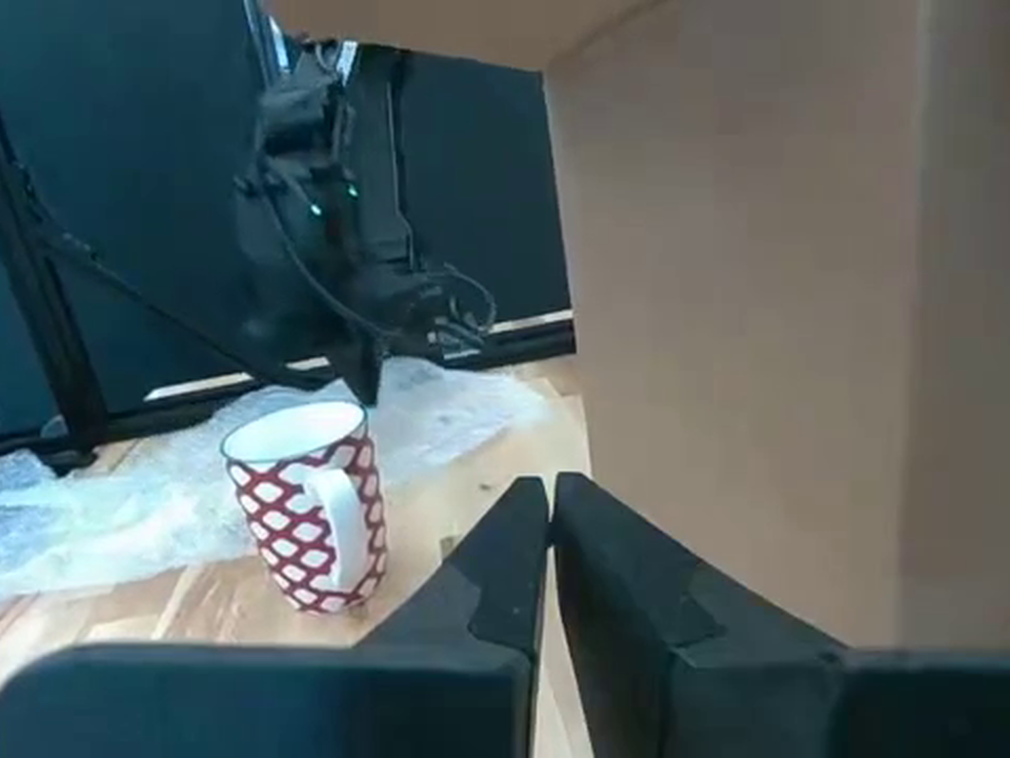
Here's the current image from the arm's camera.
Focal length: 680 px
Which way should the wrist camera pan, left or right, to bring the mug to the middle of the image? left
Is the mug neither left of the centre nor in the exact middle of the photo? no
